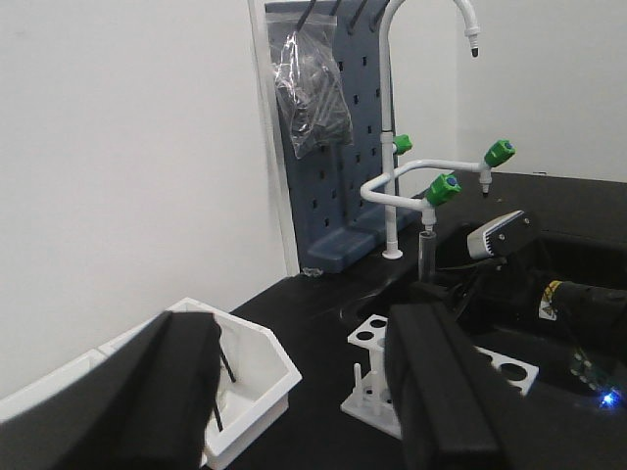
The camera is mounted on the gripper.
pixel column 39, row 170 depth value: 63.6 cm
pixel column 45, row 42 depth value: 61.8 cm
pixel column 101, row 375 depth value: 8.7 cm
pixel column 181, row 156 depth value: 79.9 cm
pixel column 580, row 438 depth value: 58.7 cm
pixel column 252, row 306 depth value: 94.2 cm
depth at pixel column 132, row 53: 71.1 cm
